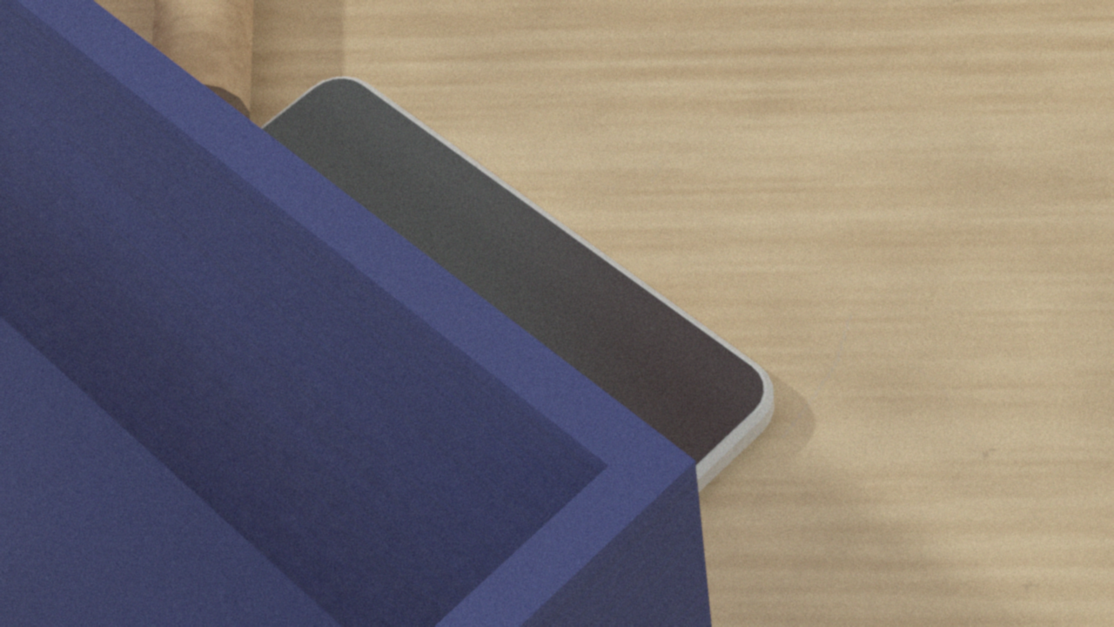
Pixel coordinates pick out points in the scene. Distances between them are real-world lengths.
How far is point column 977, row 58 to point column 707, row 509?
=> 141 millimetres
What's the range from the camera to point column 305, row 434?
=> 376 millimetres
What's the depth to point column 977, row 58?
=> 533 millimetres
What is the distance between the camera and point column 111, row 410?
=> 488 millimetres
I need to know: is point column 537, row 522 over 600 millimetres from the camera? True or false?
=> False
How far off is point column 613, row 517 from whoever took this picture?
=> 271 millimetres
